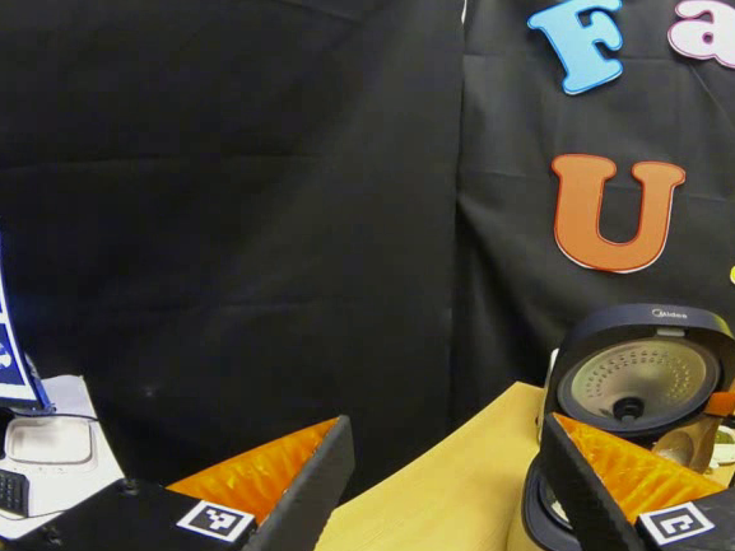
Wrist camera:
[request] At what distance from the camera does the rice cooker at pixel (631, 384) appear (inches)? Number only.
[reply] 14.3
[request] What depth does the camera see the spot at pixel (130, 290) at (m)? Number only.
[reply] 0.603
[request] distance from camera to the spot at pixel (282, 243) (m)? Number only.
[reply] 0.748
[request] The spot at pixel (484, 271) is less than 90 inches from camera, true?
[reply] Yes.
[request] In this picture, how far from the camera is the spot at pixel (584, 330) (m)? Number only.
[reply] 0.343
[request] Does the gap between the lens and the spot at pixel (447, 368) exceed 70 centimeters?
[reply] Yes.
